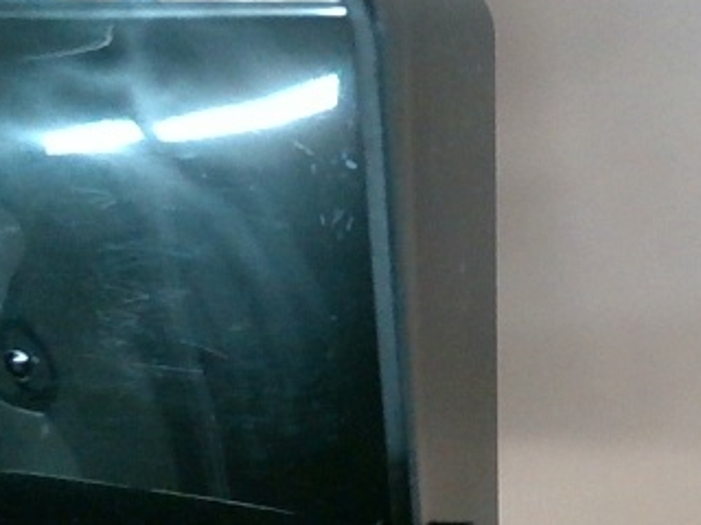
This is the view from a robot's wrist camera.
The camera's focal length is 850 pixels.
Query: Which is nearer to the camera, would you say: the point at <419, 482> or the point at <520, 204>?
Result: The point at <419, 482>.
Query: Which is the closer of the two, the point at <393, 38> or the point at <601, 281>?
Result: Looks like the point at <393, 38>.
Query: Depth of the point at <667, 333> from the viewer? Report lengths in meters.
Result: It's 0.349 meters away.
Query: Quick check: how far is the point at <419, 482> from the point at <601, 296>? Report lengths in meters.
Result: My estimate is 0.236 meters.
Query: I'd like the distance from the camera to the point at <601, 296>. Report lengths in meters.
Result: Around 0.349 meters.
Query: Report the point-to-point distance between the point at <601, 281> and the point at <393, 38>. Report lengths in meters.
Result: I get 0.261 meters.
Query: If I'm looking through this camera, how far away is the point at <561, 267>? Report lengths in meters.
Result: 0.348 meters, roughly.
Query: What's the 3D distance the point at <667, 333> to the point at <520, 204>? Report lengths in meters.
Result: Roughly 0.086 meters.
